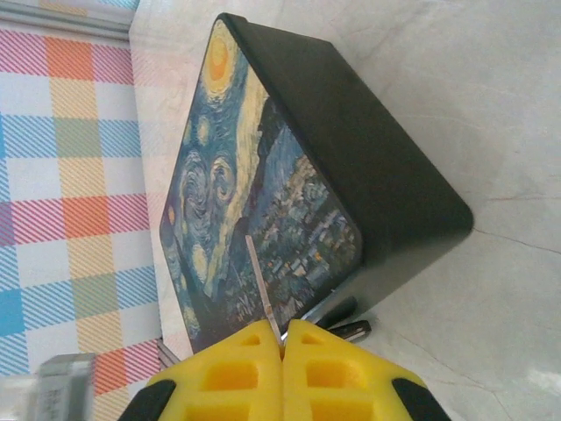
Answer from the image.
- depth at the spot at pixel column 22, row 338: 678 mm
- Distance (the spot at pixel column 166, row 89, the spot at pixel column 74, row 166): 321 mm
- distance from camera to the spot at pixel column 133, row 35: 732 mm
